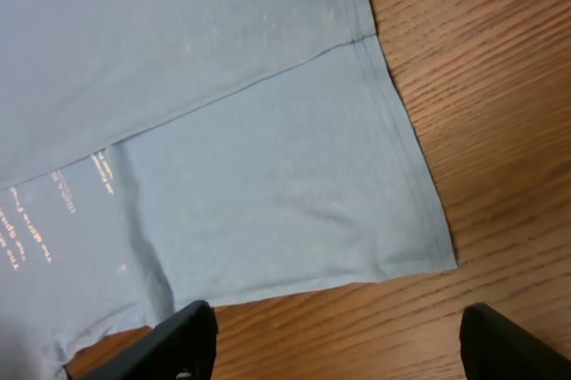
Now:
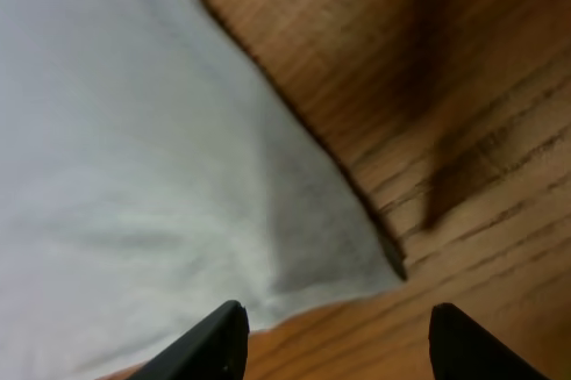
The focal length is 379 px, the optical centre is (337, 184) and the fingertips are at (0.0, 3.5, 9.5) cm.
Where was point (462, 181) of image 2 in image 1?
[491, 227]
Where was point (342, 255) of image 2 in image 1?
[432, 247]
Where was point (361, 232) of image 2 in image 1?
[443, 239]
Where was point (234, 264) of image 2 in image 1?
[374, 242]
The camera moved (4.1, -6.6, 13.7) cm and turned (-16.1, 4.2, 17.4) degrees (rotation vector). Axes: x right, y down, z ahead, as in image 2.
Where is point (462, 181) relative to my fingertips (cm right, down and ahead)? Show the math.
In image 1: (491, 227)
Lens distortion: small
Without the rotation = (491, 227) rotated by (16.1, -4.2, -17.4) degrees = (453, 77)
Parallax in y = 77 - 181 = -104 px
Pixels from centre = 77 - 184 = -107 px
Depth = (focal length * move down - pixels from centre * move ahead) / parallax = (379 * (-6.6) - (-107) * 13.7) / (-104) = (-2501.4 - (-1465.9)) / (-104) = -1035.5 / (-104) = 10.0 cm
Right of the camera = (x - centre x) * depth / focal length = (462 - 337) * 10.0 / 379 = 3.3 cm
Down from the camera = (y - centre y) * depth / focal length = (181 - 184) * 10.0 / 379 = -0.1 cm
From the fingertips = (right, down, depth) - fingertips = (3.3, -0.1, 10.0) - (0.0, 3.5, 9.5) = (3.3, -3.6, 0.5) cm
Between the fingers? no
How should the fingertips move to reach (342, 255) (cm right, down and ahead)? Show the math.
In image 1: (432, 247)
Lens distortion: small
Without the rotation = (432, 247) rotated by (16.1, -4.2, -17.4) degrees = (402, 114)
Parallax in y = 114 - 255 = -141 px
Pixels from centre = 114 - 184 = -70 px
Depth = (focal length * move down - pixels from centre * move ahead) / parallax = (379 * (-6.6) - (-70) * 13.7) / (-141) = (-2501.4 - (-959)) / (-141) = -1542.4 / (-141) = 10.9 cm
Right of the camera = (x - centre x) * depth / focal length = (342 - 337) * 10.9 / 379 = 0.1 cm
Down from the camera = (y - centre y) * depth / focal length = (255 - 184) * 10.9 / 379 = 2.0 cm
From the fingertips = (right, down, depth) - fingertips = (0.1, 2.0, 10.9) - (0.0, 3.5, 9.5) = (0.1, -1.5, 1.4) cm
Between the fingers? no
